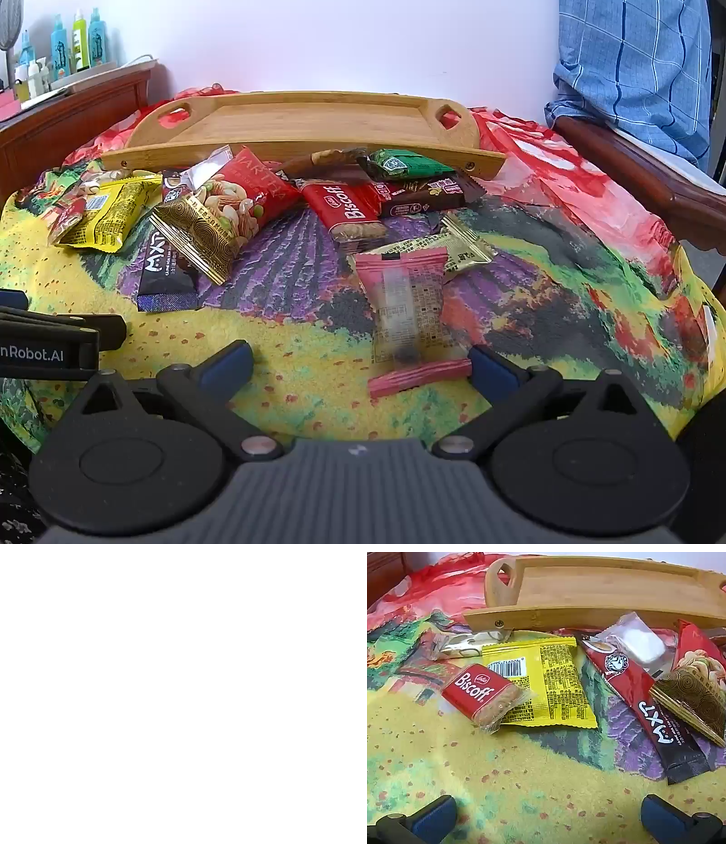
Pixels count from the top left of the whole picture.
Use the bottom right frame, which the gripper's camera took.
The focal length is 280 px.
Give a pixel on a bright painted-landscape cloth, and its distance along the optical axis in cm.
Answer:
[401,764], 16.2 cm

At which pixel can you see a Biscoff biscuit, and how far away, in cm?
[484,696], 17.0 cm

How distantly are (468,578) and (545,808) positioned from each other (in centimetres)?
39.5

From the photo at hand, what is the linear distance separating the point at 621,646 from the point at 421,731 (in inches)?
6.39

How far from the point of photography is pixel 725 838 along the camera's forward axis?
7.1 centimetres

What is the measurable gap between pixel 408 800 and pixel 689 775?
0.552ft

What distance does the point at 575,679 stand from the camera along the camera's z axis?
188 millimetres

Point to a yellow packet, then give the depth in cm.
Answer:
(545, 681), 18.9 cm

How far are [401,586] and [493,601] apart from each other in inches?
16.56

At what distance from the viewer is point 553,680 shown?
0.617 ft

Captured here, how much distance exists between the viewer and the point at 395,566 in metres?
0.54

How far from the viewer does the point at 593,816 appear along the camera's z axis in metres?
0.14

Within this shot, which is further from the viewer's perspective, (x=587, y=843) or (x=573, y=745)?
(x=573, y=745)

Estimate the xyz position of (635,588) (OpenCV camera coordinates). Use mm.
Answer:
(117, -149, 348)

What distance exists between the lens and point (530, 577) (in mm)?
390

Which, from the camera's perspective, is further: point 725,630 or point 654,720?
point 725,630

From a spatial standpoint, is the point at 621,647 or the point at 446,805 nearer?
the point at 446,805

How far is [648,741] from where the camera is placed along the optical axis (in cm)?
16.9

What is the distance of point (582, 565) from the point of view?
0.44 m

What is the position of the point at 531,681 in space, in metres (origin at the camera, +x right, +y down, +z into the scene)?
(-0.010, -0.011, 0.190)
